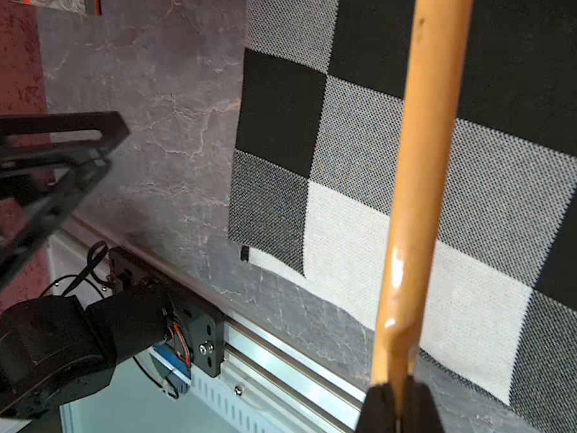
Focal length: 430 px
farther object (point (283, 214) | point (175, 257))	point (175, 257)
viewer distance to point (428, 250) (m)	0.093
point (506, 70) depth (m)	0.196
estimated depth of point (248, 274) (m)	0.415
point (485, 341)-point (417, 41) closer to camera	point (417, 41)
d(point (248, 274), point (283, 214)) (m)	0.094
